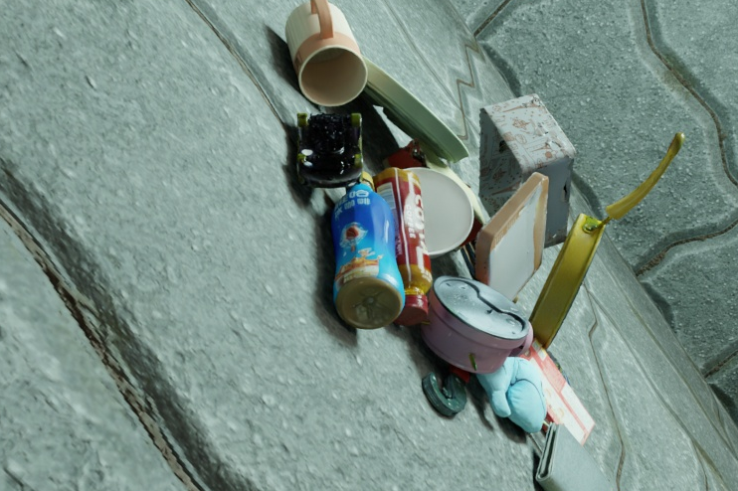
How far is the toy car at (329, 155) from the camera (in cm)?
95.9
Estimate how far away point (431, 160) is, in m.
1.221
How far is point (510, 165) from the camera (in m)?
1.088
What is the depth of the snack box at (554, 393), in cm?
122.5
